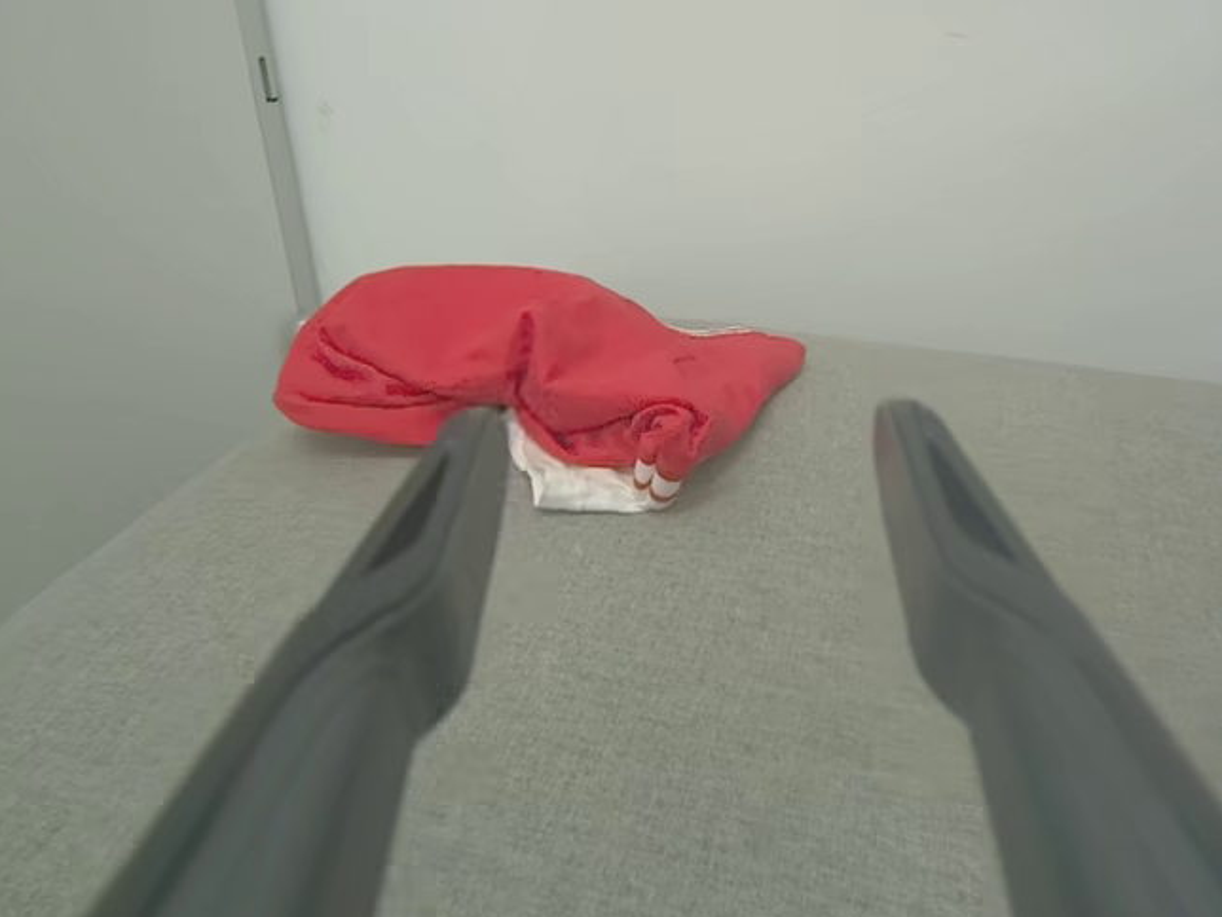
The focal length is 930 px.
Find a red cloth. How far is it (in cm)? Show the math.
Position in the image: (431, 340)
Opposite edges: (301, 333), (767, 397)
Span in the image = sqrt((767 - 301)^2 + (397 - 333)^2) = 470 px
True span: about 22.4 cm
Depth = focal length * true span / span in the image = 930 * 22.4 / 470 = 44.3 cm
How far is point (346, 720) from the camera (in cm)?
6.8
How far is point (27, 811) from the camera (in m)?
0.26
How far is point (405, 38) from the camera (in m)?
0.74
